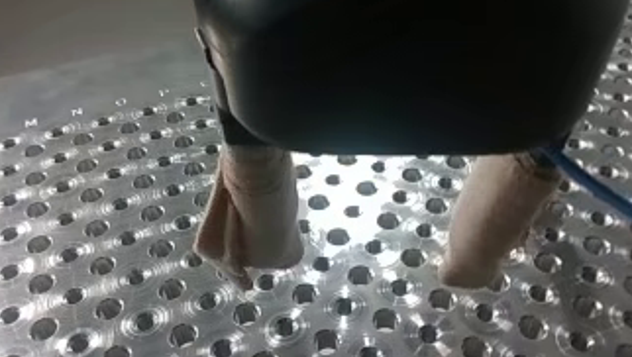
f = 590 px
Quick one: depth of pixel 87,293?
20.1 centimetres.
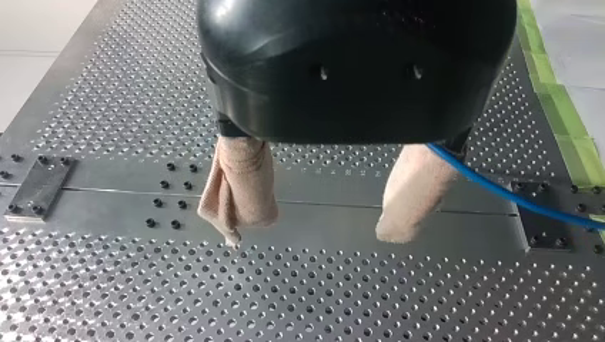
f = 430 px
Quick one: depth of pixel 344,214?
53.4 centimetres.
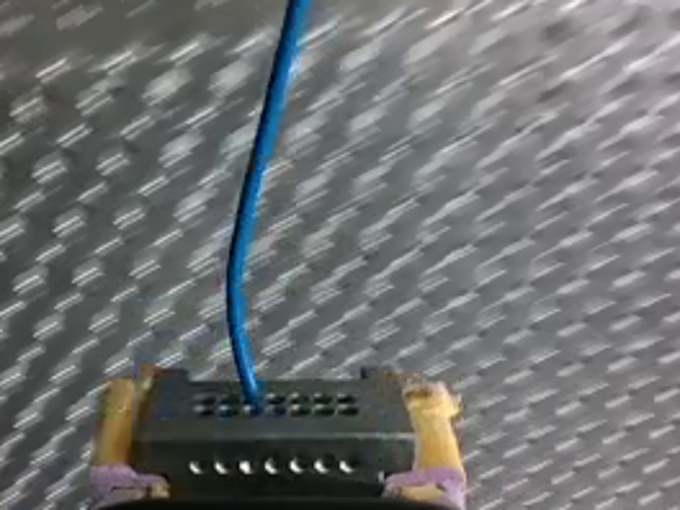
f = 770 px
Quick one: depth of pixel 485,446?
32.3 centimetres.
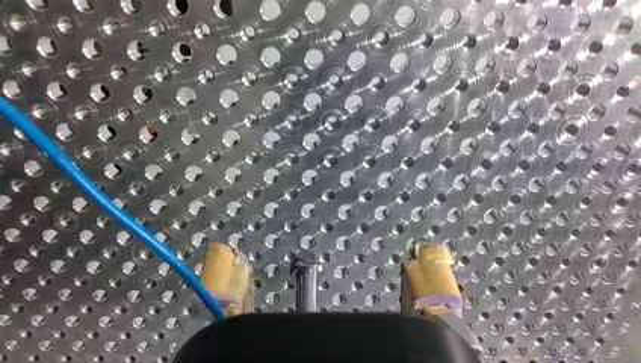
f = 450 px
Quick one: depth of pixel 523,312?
28.0 centimetres.
